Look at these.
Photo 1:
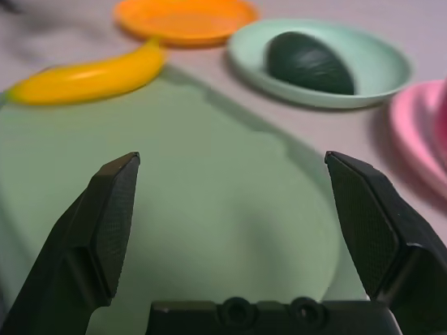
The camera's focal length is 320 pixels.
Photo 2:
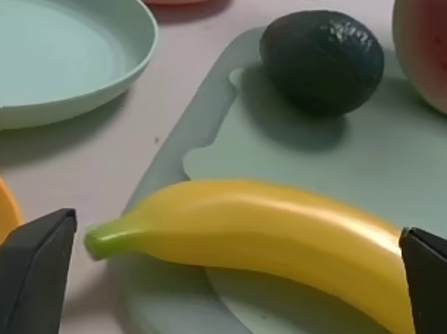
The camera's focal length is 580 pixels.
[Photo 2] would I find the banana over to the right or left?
right
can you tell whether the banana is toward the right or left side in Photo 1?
left
